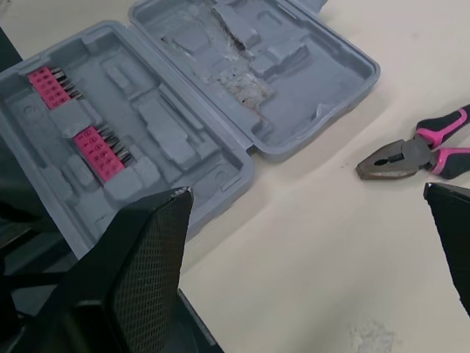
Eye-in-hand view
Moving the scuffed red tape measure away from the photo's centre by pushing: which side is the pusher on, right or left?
Right
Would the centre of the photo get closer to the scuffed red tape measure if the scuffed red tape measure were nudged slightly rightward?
Yes
